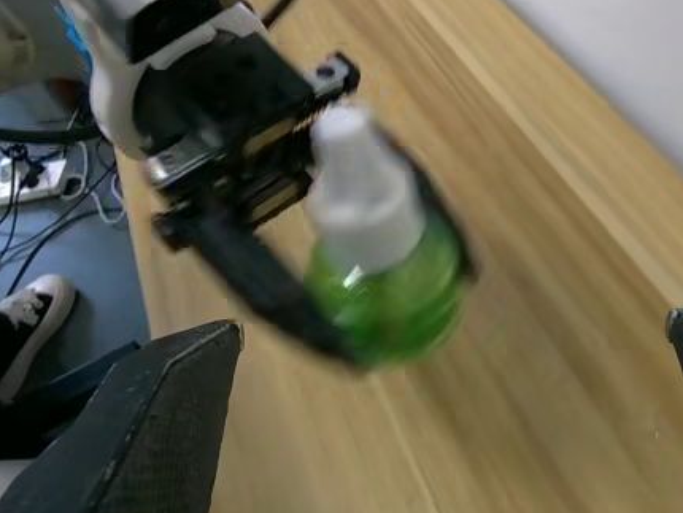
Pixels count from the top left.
Where in the image do you see a bottle, and how far from the camera (in mm)?
(375, 266), 172mm
Please tell me whether pixel (436, 259) or pixel (578, 318) is farther from the camera.
pixel (578, 318)
